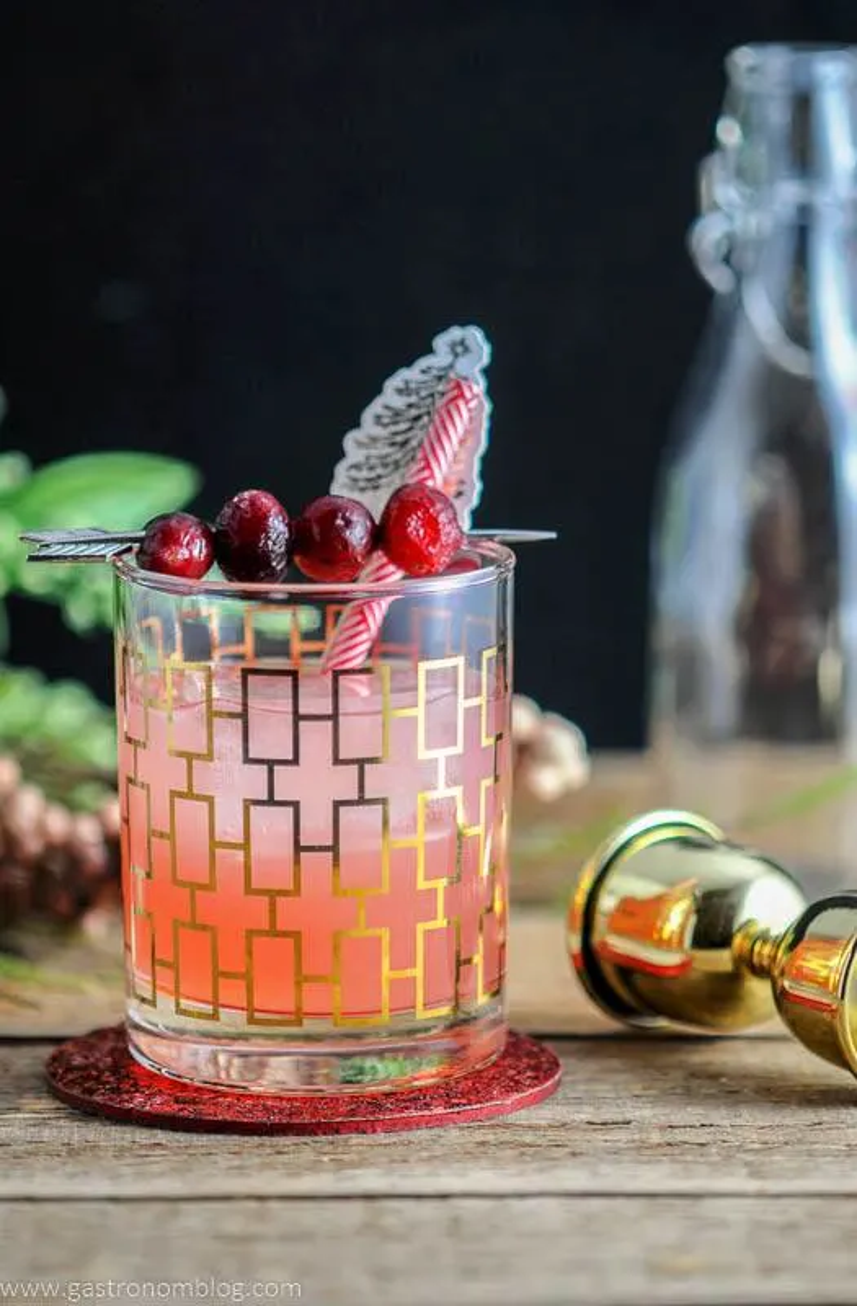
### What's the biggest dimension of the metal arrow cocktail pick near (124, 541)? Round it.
~0.11 m.

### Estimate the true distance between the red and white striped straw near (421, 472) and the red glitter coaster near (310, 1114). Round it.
~0.13 m.

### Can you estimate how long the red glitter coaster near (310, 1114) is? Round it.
~0.10 m.

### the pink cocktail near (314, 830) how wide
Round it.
~0.08 m.

